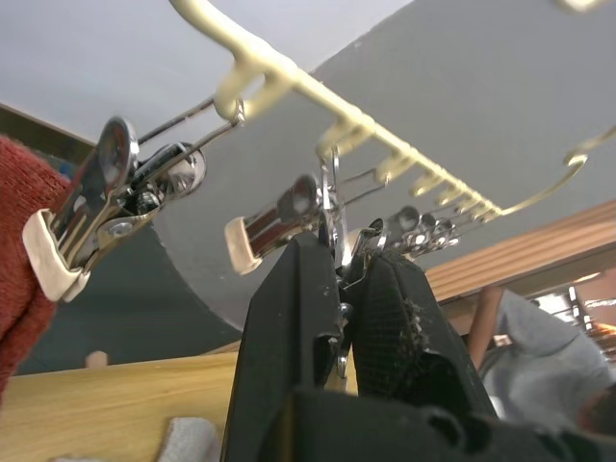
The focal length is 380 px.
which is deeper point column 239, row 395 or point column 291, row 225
point column 291, row 225
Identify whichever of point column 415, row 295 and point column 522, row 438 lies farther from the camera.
point column 415, row 295
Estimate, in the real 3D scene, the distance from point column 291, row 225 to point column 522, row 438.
approximately 3 inches
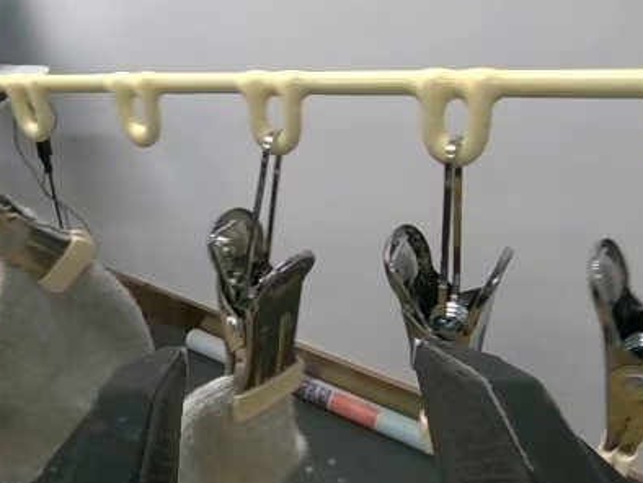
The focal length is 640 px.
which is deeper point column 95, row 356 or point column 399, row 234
point column 95, row 356
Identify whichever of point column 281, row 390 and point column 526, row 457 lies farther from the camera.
point column 281, row 390
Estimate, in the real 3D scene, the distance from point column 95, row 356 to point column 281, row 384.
approximately 3 inches
